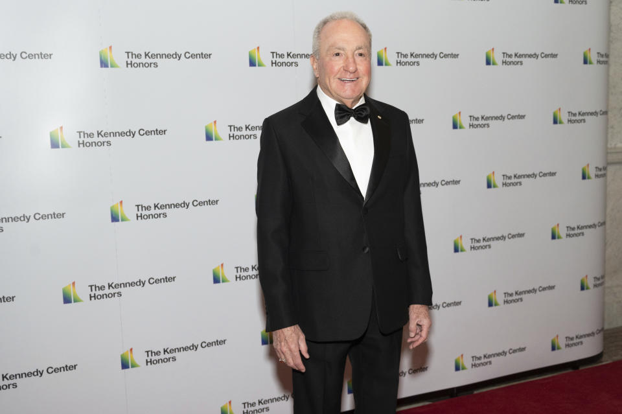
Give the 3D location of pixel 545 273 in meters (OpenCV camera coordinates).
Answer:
(1.51, 0.42, 3.64)

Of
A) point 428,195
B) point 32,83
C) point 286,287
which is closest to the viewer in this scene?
point 286,287

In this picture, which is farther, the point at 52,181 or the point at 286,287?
the point at 52,181

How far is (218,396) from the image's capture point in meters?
3.00

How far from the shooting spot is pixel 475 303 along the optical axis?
3.48m

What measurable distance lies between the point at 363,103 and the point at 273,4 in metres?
1.22

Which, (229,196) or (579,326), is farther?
(579,326)

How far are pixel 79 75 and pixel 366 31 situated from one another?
1.47 m

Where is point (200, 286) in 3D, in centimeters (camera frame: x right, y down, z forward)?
(-57, 41, 293)

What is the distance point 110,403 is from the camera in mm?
2805

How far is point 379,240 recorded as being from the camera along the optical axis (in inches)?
75.7

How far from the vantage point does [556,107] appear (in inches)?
140

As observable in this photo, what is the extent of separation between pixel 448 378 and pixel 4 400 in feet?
7.90

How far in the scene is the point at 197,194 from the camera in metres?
2.89

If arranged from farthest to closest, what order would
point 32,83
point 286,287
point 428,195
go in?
point 428,195 → point 32,83 → point 286,287

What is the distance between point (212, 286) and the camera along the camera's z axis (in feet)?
9.68

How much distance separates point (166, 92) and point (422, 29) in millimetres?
1478

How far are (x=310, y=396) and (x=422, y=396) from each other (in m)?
1.69

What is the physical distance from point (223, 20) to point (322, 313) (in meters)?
1.69

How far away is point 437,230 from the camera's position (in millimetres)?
3338

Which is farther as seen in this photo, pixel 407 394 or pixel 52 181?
pixel 407 394

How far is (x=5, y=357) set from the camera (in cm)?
262

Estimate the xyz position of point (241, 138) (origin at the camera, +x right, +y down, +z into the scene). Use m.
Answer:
(-0.36, -0.36, 2.94)
